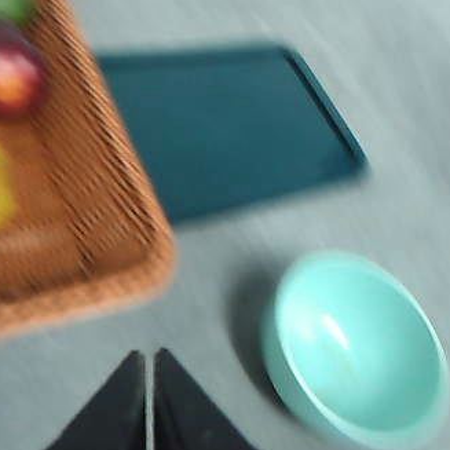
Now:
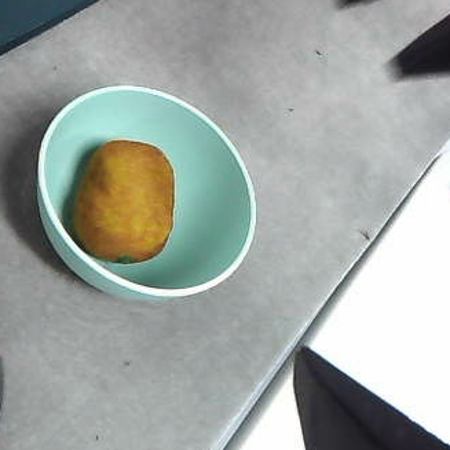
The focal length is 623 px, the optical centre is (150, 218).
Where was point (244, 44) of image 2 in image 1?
[448, 255]
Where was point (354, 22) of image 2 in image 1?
out of view
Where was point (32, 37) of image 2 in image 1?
[278, 203]
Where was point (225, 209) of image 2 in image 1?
[413, 385]
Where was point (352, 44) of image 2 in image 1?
out of view
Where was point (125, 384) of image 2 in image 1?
out of view
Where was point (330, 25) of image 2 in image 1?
out of view
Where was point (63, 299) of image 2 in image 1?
[259, 413]
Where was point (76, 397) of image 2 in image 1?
out of view
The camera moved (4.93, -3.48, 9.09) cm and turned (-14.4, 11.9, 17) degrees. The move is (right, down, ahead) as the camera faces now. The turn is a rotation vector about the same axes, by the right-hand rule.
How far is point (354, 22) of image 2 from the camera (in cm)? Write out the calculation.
Same point in image 1: out of view, so can't triangulate
Estimated depth ≈ 54.4 cm
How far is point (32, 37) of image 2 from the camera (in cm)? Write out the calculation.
Same point in image 1: (278, 203)
Lens distortion: small
Corrected for the turn = (278, 203) rotated by (14.4, -11.9, -17) degrees = (117, 27)
Shift in x = 117 - 32 = 85 px
Pixels from centre = 117 - 150 = -33 px
Depth = (focal length * move right - pixels from centre * move ahead) / shift = (623 * 4.93 - (-33) * 9.09) / 85 = (3071.39 - (-299.97)) / 85 = 3371.36 / 85 = 39.7 cm
